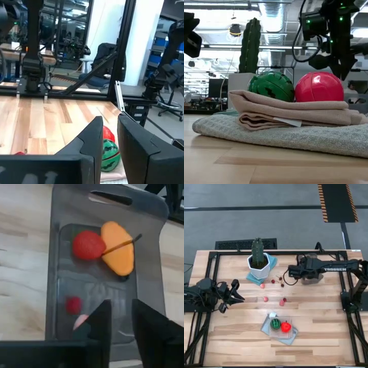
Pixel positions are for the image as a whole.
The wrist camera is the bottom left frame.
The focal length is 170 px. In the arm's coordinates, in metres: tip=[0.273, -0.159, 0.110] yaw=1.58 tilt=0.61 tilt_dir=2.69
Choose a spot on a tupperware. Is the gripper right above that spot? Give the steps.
Tupperware: pixel (101, 271)
Spot straight below the gripper: (85, 306)
Error right in the picture ≈ 0.022 m
Error up in the picture ≈ 0.052 m
Picture right, in the arm's axes = (cos(yaw), sin(yaw)) = (cos(1.58), sin(1.58)) = (-0.009, 1.000)
Picture up, in the arm's axes = (-sin(yaw), cos(yaw)) = (-1.000, -0.009)
Move = error right · picture right + error up · picture up = 0.022 · (-0.009, 1.000) + 0.052 · (-1.000, -0.009) = (-0.052, 0.022) m
New position = tip + move = (0.273, -0.159) + (-0.052, 0.022) = (0.221, -0.137) m
Length of the move = √((-0.052)² + 0.022²) = 0.056 m
Lined up (within 0.02 m)? 0.056 ≥ 0.02, so no
